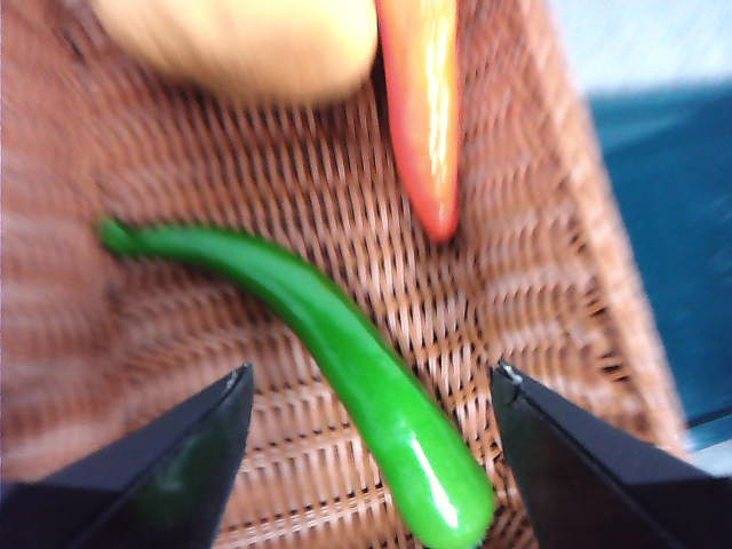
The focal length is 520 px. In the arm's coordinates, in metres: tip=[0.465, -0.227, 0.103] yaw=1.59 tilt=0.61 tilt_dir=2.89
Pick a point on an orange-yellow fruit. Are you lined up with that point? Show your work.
Orange-yellow fruit: at (240, 46)
Going straight down, the gripper lands at: (351, 399)
Offset right in the picture: about -0.039 m
Offset up in the picture: about 0.111 m
Picture right, in the arm's axes = (cos(yaw), sin(yaw)) = (cos(1.59), sin(1.59)) = (-0.019, 1.000)
Picture up, in the arm's axes = (-sin(yaw), cos(yaw)) = (-1.000, -0.019)
Move = offset right * picture right + offset up * picture up = -0.039 * (-0.019, 1.000) + 0.111 * (-1.000, -0.019) = (-0.110, -0.041) m
New position = tip + move = (0.465, -0.227) + (-0.110, -0.041) = (0.355, -0.268) m
Length of the move = sqrt((-0.110)^2 + (-0.041)^2) = 0.117 m
Lined up (within 0.02 m)? 0.117 >= 0.02, so no
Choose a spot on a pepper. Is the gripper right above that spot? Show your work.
Pepper: at (344, 342)
Going straight down, the gripper lands at: (351, 399)
Offset right in the picture: about -0.003 m
Offset up in the picture: about 0.018 m
Picture right, in the arm's axes = (cos(yaw), sin(yaw)) = (cos(1.59), sin(1.59)) = (-0.019, 1.000)
Picture up, in the arm's axes = (-sin(yaw), cos(yaw)) = (-1.000, -0.019)
Move = offset right * picture right + offset up * picture up = -0.003 * (-0.019, 1.000) + 0.018 * (-1.000, -0.019) = (-0.018, -0.003) m
New position = tip + move = (0.465, -0.227) + (-0.018, -0.003) = (0.447, -0.230) m
Length of the move = sqrt((-0.018)^2 + (-0.003)^2) = 0.018 m
Lined up (within 0.02 m)? 0.018 < 0.02, so yes
